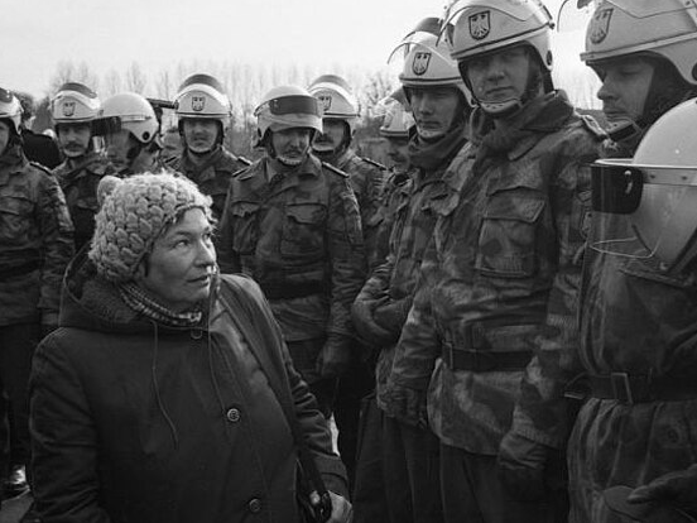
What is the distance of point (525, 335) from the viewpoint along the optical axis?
10.9 feet

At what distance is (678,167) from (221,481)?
1.44 meters

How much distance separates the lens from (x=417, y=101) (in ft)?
15.6

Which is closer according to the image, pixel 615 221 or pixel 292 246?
pixel 615 221

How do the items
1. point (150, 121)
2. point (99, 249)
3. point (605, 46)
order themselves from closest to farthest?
1. point (99, 249)
2. point (605, 46)
3. point (150, 121)

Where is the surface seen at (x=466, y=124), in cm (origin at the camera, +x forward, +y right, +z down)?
(459, 56, -65)

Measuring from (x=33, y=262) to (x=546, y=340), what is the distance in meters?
3.97

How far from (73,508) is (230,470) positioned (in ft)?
1.43

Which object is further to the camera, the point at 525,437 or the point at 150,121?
the point at 150,121

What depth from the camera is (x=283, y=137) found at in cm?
574

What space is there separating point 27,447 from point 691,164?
5076 mm

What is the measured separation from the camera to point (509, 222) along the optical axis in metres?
3.36

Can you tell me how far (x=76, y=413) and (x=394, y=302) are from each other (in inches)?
83.2

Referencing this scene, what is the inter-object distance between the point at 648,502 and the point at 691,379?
1.43ft

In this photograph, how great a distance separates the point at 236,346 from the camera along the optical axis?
2758 millimetres

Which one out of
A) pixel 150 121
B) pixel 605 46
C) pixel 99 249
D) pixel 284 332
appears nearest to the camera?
pixel 99 249

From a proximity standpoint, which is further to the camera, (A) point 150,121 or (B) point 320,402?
(A) point 150,121

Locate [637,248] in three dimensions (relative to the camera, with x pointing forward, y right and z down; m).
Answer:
(2.63, 0.79, -0.03)

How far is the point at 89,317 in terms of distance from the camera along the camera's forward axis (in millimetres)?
2635

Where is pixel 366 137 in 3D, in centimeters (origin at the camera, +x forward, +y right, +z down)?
(2071, 39, -270)

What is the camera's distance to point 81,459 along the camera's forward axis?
99.2 inches

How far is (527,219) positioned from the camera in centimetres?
332

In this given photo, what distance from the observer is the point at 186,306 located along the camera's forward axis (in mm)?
2710
